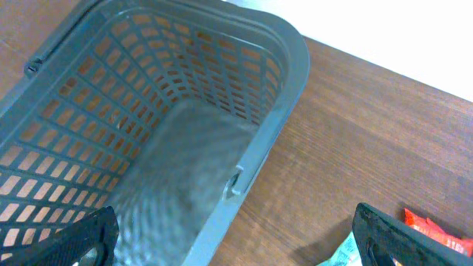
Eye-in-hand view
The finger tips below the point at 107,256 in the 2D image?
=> nope
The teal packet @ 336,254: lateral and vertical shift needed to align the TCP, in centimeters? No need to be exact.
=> right: 16cm; down: 28cm
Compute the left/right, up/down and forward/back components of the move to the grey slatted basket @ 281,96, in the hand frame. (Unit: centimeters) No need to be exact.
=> right: 4cm; up: 1cm; forward: 14cm
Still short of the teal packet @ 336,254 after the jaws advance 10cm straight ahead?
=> yep
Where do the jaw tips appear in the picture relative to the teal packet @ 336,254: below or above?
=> above
